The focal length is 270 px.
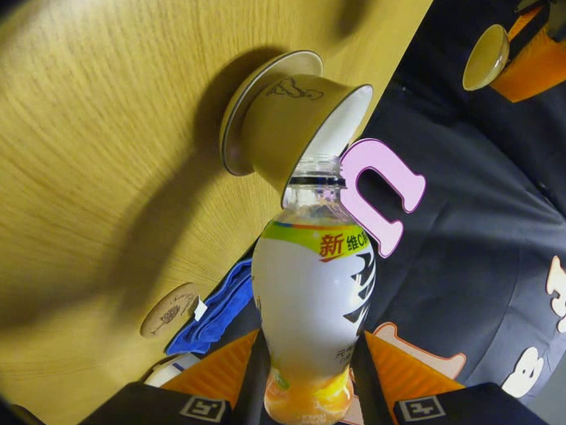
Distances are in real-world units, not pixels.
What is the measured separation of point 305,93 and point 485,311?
2.886 ft

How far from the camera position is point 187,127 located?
0.10 m

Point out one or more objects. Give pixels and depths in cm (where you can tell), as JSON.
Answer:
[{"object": "wooden table", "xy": [75, 161]}, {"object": "blue towel", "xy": [214, 311]}, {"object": "teacup", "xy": [303, 127], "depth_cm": 8.8}]

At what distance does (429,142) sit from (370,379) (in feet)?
2.94

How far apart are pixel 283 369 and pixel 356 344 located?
0.155ft

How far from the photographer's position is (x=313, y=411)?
127 mm

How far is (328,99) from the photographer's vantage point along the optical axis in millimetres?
86

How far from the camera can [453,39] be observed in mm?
418

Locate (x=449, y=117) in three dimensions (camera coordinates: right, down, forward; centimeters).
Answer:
(57.4, -38.7, 72.2)

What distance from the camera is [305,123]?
0.09 meters

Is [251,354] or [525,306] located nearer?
[251,354]

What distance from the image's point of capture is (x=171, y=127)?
0.09 m

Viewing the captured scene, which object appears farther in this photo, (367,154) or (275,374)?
(367,154)

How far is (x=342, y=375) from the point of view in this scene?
0.419ft

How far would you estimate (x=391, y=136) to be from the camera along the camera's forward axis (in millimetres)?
802

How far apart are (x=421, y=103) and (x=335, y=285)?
0.91 m

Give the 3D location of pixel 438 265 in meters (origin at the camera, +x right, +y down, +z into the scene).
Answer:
(0.477, 0.189, 0.686)

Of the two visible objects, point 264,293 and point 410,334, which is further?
point 410,334
